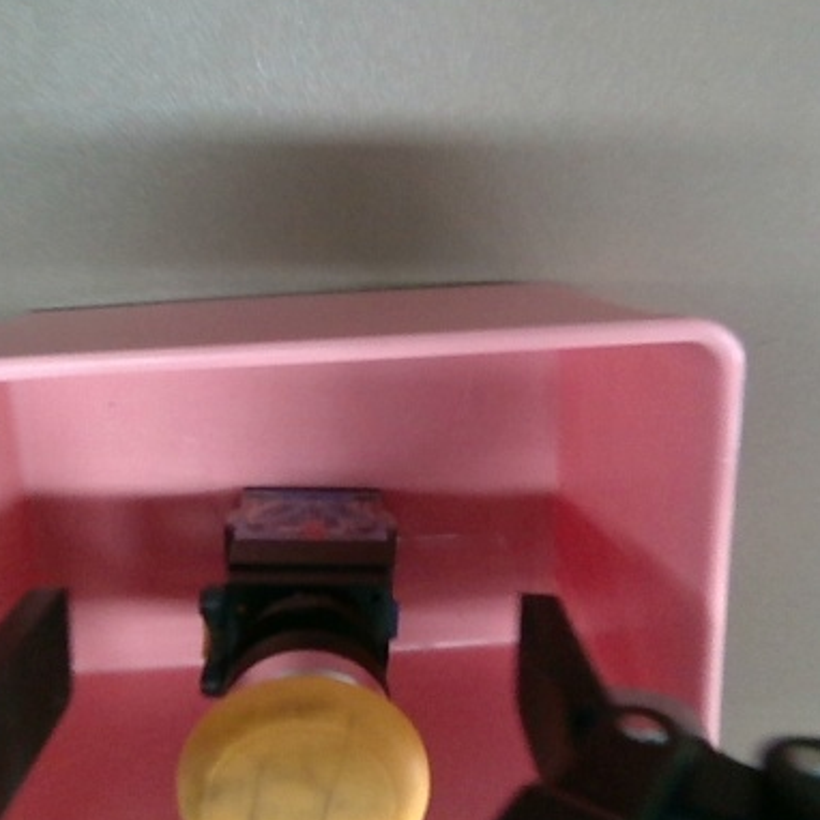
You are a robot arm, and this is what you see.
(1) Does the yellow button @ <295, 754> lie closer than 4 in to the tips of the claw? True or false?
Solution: true
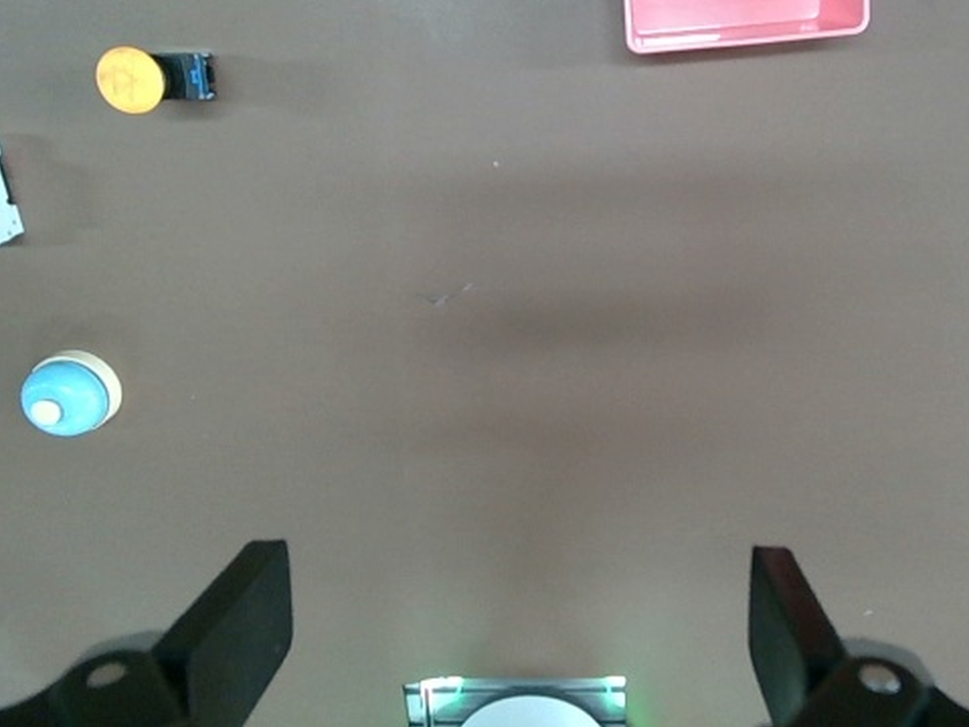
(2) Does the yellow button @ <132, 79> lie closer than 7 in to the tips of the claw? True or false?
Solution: false
